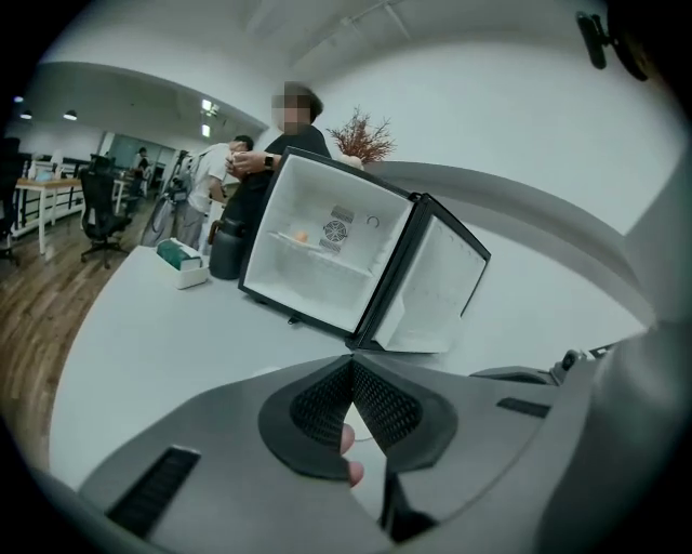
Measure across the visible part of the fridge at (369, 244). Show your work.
Physical size ~ 45.7 cm
Opposite edges: (335, 332), (393, 186)
Apparent size = sqrt((393 - 335)**2 + (332 - 186)**2) = 157 px
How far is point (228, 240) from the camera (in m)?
0.500
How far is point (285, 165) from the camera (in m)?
0.399
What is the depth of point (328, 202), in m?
0.611
